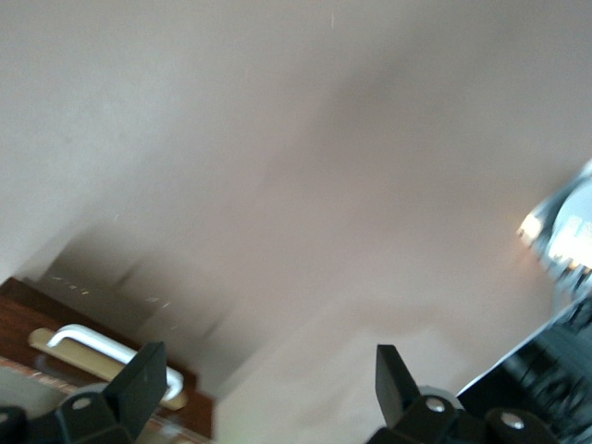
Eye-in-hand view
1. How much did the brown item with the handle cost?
Can't tell from the photo.
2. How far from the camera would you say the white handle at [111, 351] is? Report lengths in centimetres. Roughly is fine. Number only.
42
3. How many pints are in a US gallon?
Eight pints.
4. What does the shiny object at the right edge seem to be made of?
Polished metal, perhaps chrome.
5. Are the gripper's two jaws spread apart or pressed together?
Spread apart.
